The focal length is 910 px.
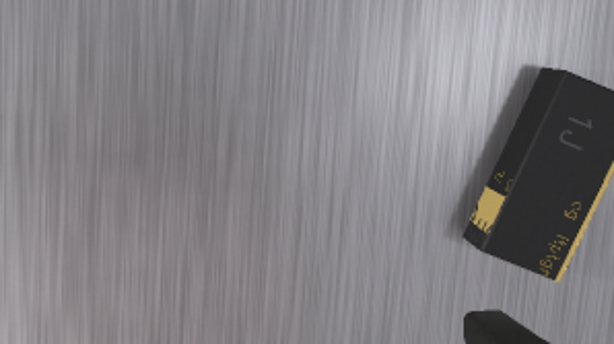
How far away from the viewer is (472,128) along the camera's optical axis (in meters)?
0.341

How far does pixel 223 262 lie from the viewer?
33.7 centimetres

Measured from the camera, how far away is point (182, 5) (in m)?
0.320

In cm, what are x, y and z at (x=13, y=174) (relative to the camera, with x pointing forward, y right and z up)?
(32.1, -10.6, -0.1)

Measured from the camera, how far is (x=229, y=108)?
32.8 centimetres

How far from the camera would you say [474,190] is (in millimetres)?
345

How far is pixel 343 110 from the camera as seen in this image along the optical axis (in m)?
0.333

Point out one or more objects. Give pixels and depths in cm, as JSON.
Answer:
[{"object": "box", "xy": [553, 172], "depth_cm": 32.4}]

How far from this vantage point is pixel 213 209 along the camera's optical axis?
333mm

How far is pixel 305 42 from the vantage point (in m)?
0.328
